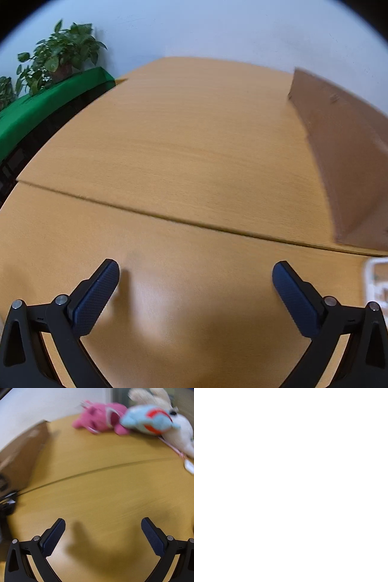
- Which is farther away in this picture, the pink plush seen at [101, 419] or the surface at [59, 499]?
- The pink plush seen at [101, 419].
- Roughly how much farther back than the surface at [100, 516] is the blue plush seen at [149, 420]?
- Around 25 mm.
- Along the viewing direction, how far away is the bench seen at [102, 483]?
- Around 159 mm.
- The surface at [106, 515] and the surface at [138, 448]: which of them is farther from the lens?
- The surface at [138, 448].
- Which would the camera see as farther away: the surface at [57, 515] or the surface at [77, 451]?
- The surface at [77, 451].
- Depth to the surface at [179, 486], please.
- Around 139 mm.
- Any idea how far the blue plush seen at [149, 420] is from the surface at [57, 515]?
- Around 279 mm.
